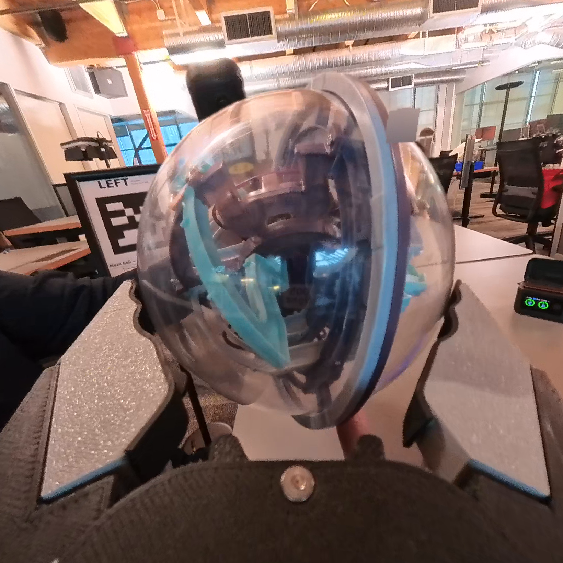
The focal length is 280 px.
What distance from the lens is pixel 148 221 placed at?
0.376 feet

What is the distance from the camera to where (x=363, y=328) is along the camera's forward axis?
0.08m

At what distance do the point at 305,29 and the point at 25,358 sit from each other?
500.1cm

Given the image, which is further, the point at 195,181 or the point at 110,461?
the point at 195,181

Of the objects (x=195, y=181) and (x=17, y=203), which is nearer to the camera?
(x=195, y=181)

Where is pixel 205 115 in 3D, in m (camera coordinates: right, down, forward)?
(-0.063, -0.141, 0.246)

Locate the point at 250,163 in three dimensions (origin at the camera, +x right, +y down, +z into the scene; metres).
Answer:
(-0.011, -0.042, 0.102)

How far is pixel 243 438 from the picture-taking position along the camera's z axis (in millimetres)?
331

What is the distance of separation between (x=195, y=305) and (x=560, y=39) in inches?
322.34

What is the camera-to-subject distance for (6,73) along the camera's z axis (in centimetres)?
390.2

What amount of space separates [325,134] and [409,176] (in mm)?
33

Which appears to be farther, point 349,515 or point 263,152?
point 263,152

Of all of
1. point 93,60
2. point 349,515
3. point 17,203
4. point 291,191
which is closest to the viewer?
point 349,515

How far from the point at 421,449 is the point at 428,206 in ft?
0.26

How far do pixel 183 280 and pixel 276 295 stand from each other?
0.122 feet

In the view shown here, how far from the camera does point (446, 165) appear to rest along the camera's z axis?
203.4 cm

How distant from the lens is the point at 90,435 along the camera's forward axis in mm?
62

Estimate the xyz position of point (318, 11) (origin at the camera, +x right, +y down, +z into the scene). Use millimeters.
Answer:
(510, -3590, 3816)

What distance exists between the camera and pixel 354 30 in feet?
12.88

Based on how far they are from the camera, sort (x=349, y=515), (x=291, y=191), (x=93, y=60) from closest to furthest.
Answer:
(x=349, y=515) < (x=291, y=191) < (x=93, y=60)

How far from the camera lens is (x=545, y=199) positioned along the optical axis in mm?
2186

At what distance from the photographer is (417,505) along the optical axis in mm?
44

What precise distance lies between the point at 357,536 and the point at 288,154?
0.10 meters
